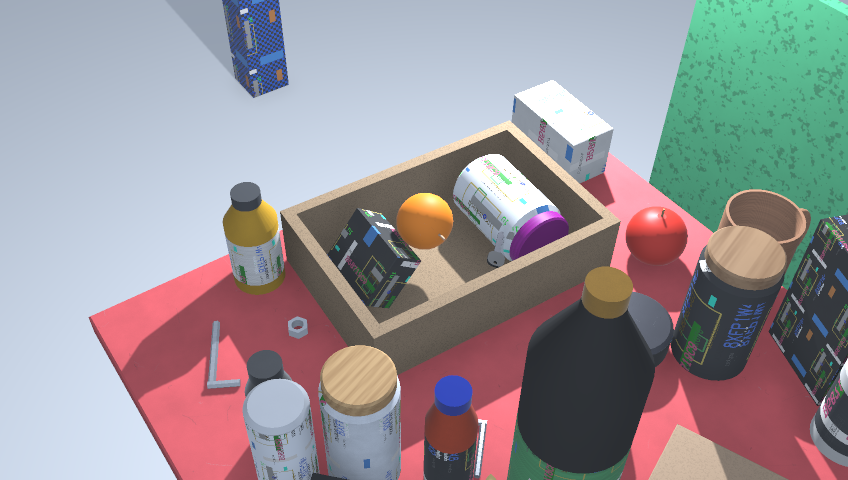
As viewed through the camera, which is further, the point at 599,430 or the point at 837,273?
the point at 837,273

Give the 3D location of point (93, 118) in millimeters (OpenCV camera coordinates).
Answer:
(-974, -358, 2617)

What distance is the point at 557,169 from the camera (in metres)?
0.99

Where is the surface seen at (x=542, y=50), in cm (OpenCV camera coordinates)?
(38.6, -61.8, 289.6)

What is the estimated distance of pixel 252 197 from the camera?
88.2cm

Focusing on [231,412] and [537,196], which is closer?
[231,412]

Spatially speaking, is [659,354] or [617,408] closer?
[617,408]

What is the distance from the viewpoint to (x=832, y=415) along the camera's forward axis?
0.80 meters

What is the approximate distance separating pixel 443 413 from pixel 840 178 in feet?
2.48

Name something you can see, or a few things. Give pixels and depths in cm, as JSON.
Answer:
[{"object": "jar", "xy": [507, 206], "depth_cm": 95.1}, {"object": "nut", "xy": [295, 323], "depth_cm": 92.4}]

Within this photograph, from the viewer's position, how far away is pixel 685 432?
81.9 centimetres

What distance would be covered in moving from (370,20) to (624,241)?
2.16 metres

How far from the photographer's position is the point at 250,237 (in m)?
0.90

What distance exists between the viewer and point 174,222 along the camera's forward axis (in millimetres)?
2318

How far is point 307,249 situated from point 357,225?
0.06m

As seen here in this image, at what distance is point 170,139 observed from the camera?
2.55 metres

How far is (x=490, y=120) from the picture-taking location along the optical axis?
263.5 centimetres

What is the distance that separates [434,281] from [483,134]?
189mm
